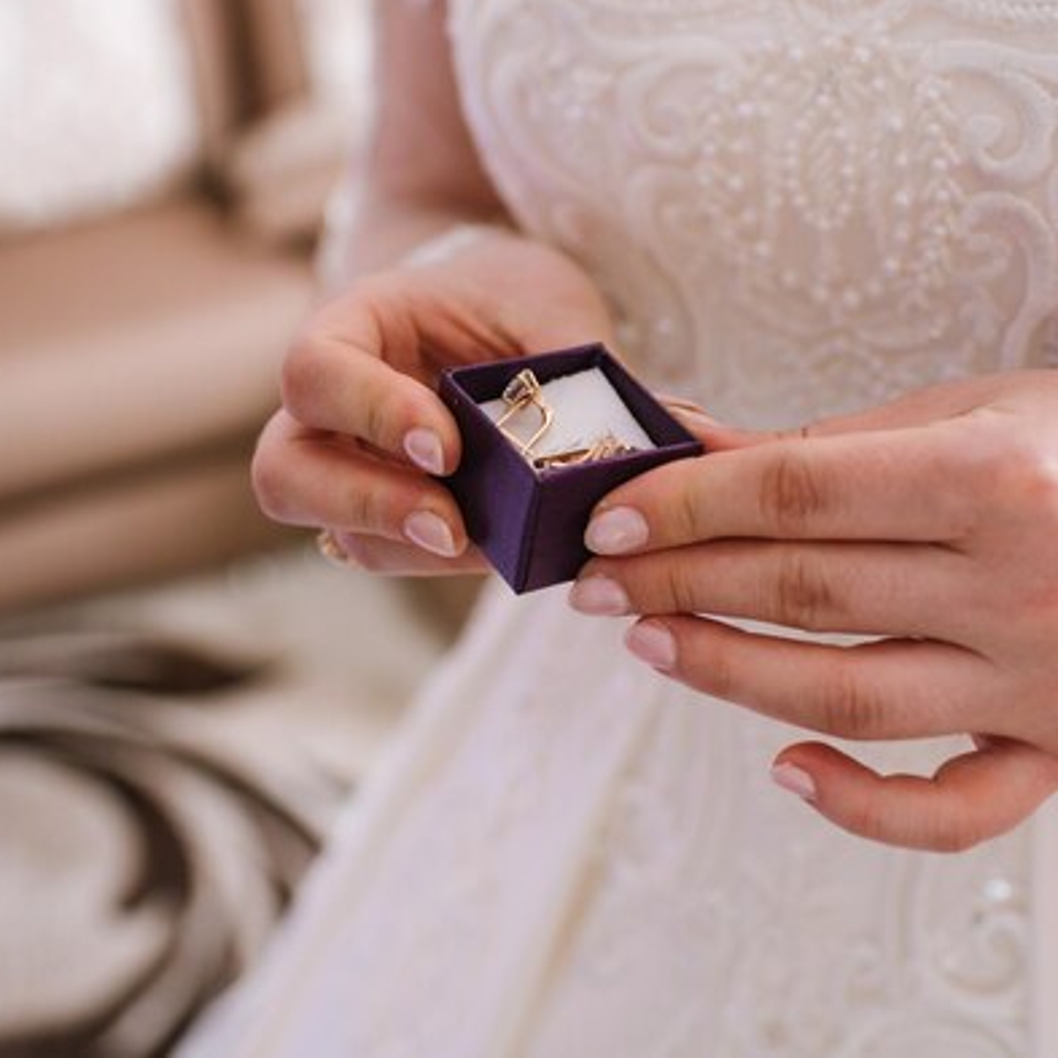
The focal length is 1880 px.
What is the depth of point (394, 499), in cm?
38.7
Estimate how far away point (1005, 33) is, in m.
0.391
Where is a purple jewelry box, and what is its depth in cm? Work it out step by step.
Position in the image: (553, 496)
Opposite edges: (485, 555), (617, 362)
Size in pixels = √((617 - 485)² + (555 - 362)²) = 234 px
Physical size ≈ 4.6 cm
Depth = focal length × physical size / size in pixels = 1880 × 4.6 / 234 = 37.0 cm
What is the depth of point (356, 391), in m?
0.380
